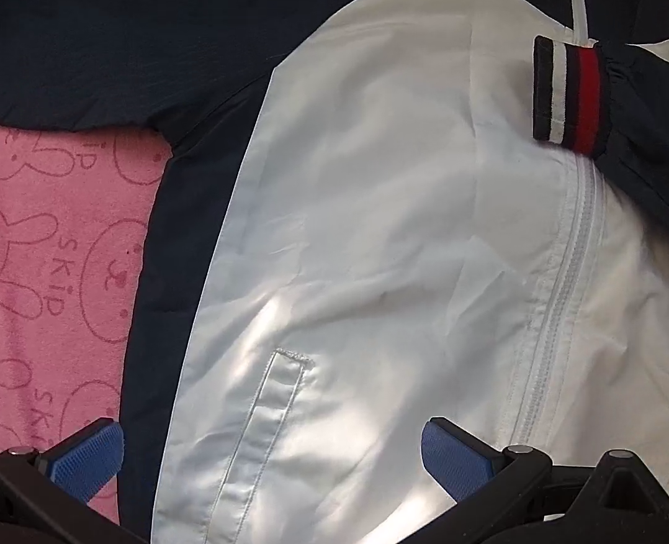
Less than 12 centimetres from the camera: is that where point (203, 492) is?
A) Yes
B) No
B
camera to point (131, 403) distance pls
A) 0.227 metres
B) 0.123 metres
A
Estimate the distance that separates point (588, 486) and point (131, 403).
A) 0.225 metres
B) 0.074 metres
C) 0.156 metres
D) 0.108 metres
A
